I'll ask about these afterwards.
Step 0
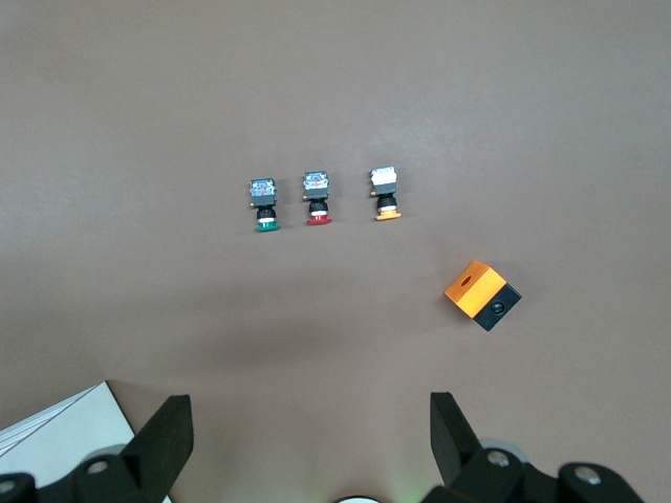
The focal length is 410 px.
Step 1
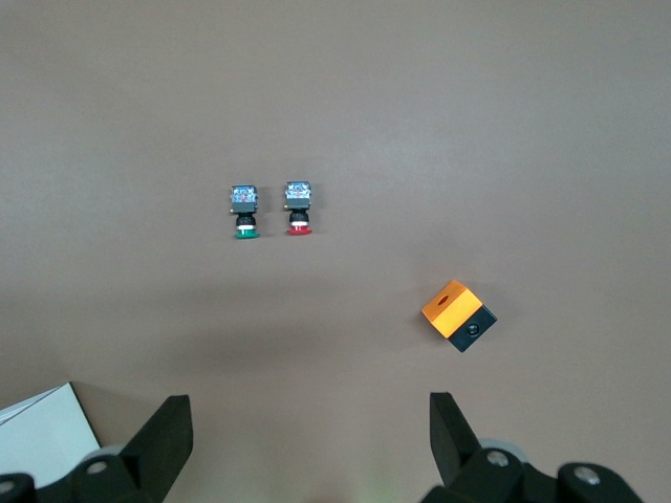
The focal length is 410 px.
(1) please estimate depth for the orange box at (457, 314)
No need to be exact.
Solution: about 58 cm
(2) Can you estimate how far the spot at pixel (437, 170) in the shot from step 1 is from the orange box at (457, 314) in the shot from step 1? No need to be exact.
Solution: about 22 cm
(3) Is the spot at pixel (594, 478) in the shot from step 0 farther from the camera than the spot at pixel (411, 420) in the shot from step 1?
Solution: no
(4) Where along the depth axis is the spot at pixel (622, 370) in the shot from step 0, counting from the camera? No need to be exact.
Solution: about 66 cm
